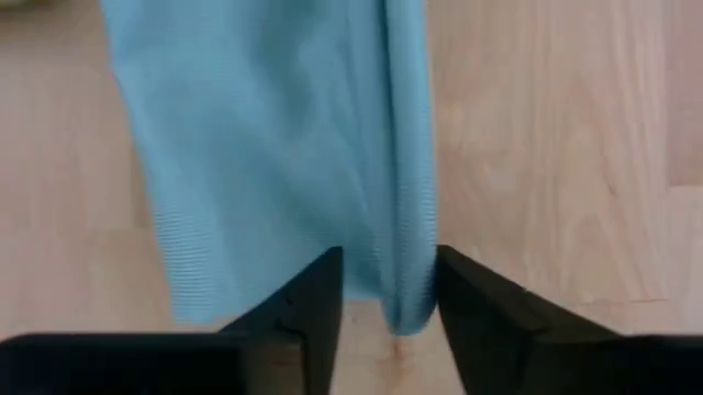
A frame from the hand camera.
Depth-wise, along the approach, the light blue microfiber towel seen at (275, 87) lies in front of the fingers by 4.0cm.
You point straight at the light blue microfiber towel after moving 3.9cm to the left and 4.8cm up.
